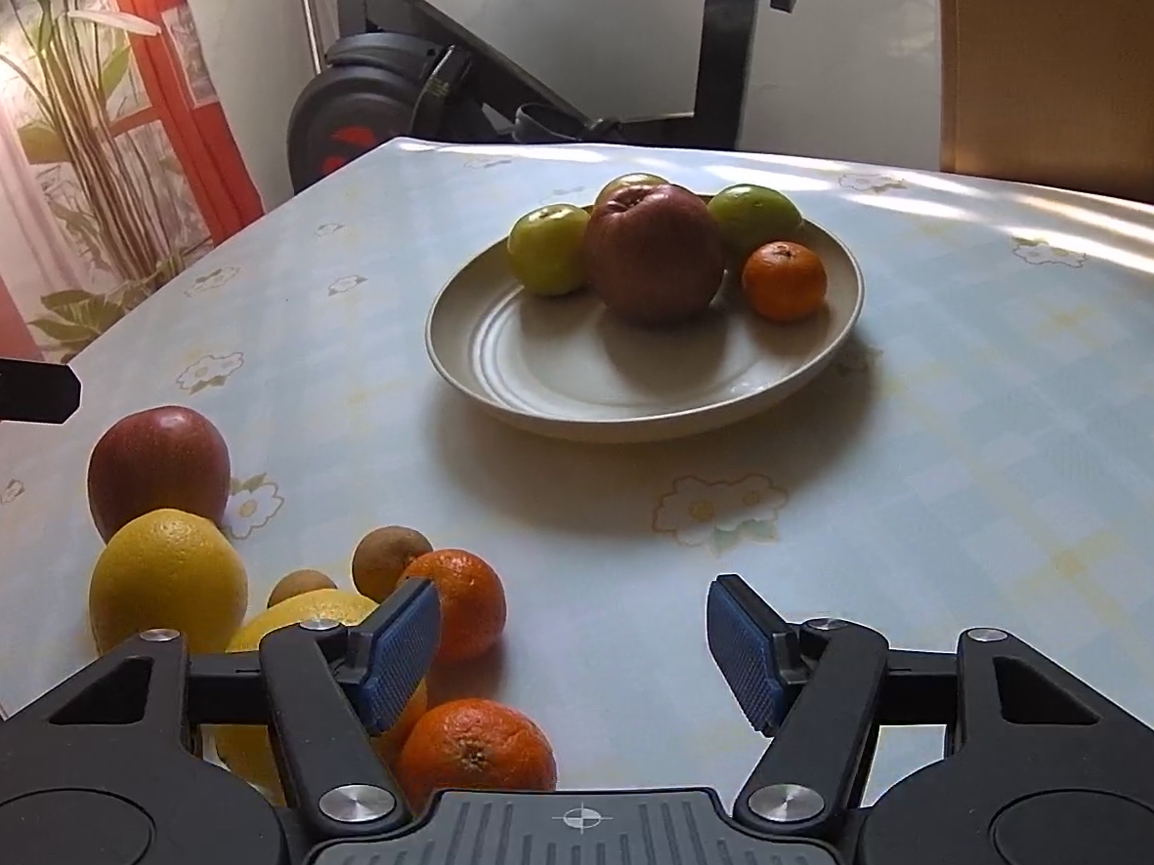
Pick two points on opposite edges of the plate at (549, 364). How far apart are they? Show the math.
Real span ≈ 18.6 cm
Opposite edges: (427, 350), (854, 324)
Span in the image = √((854 - 427)² + (350 - 324)²) = 428 px
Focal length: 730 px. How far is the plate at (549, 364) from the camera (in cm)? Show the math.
Distance from the camera = focal length · real span / span in the image = 730 · 18.6 / 428 = 31.7 cm
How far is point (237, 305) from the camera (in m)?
0.46
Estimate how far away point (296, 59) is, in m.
1.26
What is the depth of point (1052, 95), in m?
0.40
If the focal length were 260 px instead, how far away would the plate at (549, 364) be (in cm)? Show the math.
Distance from the camera = focal length · real span / span in the image = 260 · 18.6 / 428 = 11.3 cm
